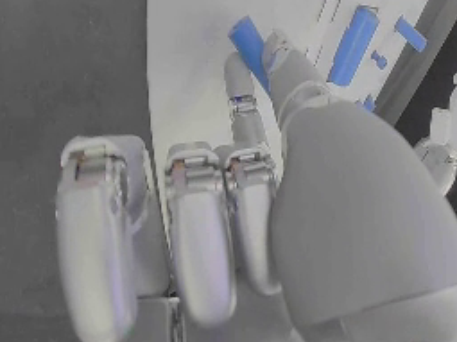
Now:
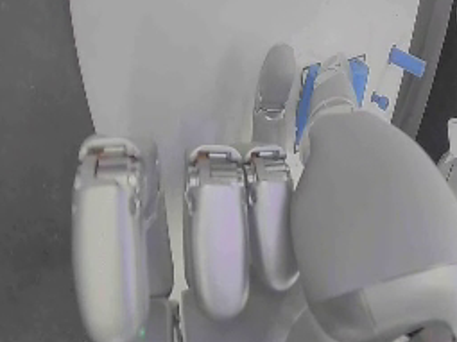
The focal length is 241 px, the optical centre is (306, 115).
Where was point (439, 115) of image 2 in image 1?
[427, 100]
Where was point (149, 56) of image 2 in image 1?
out of view
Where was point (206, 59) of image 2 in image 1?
out of view
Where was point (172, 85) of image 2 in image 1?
out of view
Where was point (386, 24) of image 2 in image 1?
out of view
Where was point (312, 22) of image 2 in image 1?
out of view
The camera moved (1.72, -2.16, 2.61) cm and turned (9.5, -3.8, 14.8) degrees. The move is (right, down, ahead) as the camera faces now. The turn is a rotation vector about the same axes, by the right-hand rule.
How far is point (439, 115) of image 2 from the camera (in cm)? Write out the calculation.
In image 1: (427, 100)
Lens distortion: too large to triangulate
Estimated depth ≈ 84.9 cm
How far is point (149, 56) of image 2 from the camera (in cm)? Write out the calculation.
In image 1: out of view, so can't triangulate
Estimated depth ≈ 9.3 cm
